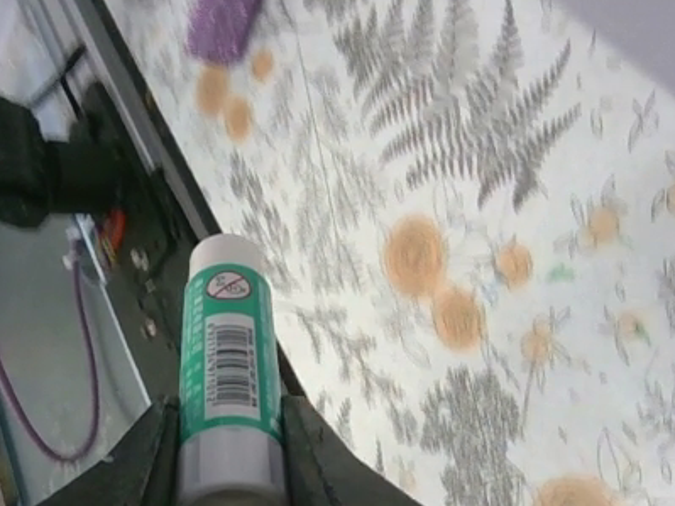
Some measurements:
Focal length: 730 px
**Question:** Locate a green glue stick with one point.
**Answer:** (227, 347)

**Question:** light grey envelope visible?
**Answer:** no

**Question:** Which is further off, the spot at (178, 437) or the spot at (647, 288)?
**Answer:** spot at (647, 288)

